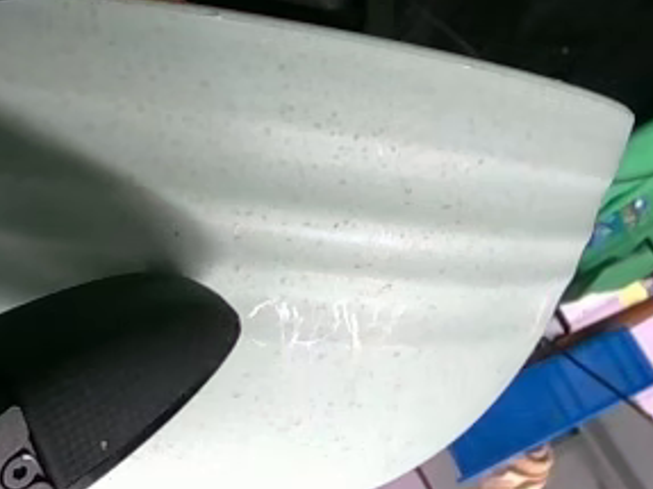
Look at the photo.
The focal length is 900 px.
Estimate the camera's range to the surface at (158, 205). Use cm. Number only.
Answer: 10.7
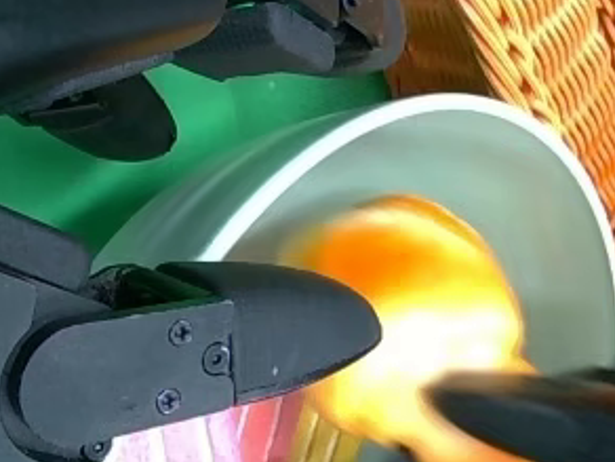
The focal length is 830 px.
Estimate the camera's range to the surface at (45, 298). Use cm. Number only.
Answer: 9.7
